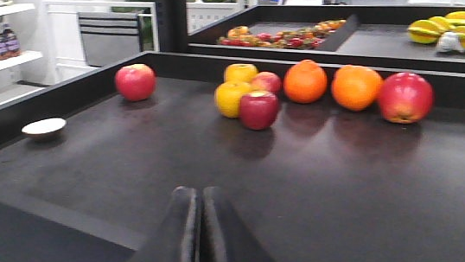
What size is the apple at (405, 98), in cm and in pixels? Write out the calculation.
Physical span: about 9.8 cm
Opposite edges: (405, 72), (405, 123)
Apparent span = 123 - 72 = 51 px
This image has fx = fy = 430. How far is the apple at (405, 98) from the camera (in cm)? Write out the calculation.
Depth = focal length * physical span / apparent span = 430 * 9.8 / 51 = 82.6 cm
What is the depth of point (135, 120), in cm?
93.4
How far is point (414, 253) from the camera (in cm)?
49.8
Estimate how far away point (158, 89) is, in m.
1.125
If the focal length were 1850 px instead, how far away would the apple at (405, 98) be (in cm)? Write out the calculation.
Depth = focal length * physical span / apparent span = 1850 * 9.8 / 51 = 355.5 cm
